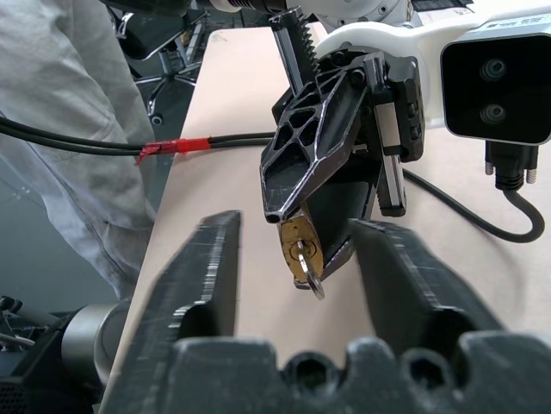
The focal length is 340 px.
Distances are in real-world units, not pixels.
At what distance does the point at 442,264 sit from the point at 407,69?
0.278 feet

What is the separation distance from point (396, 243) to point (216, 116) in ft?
1.04

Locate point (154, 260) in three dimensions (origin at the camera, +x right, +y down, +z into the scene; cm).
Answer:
(-8.2, 3.8, 23.9)

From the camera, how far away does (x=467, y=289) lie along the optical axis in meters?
0.07

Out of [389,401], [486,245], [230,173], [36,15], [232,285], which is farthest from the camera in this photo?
[36,15]

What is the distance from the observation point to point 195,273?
0.07 metres

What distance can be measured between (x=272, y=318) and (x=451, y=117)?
0.462 feet

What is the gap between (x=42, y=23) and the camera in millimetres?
416

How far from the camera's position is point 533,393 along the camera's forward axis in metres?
0.04

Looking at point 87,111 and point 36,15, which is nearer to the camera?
point 36,15

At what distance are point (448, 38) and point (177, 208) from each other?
0.21 meters

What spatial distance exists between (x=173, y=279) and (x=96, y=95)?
533 mm

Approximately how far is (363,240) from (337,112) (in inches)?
1.90

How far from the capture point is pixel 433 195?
0.26 meters

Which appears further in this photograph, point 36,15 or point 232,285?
point 36,15

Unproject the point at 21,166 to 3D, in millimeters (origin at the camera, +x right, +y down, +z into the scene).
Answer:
(-415, -67, 560)

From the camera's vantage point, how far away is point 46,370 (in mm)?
264

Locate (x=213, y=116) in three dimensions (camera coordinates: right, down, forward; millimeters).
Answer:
(-62, -97, 364)

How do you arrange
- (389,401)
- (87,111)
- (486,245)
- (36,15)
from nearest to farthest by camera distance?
(389,401)
(486,245)
(36,15)
(87,111)

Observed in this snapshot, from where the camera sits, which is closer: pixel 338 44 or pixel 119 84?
pixel 338 44

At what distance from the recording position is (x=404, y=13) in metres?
0.19

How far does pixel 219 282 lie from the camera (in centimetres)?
6.6

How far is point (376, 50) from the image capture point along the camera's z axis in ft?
0.49
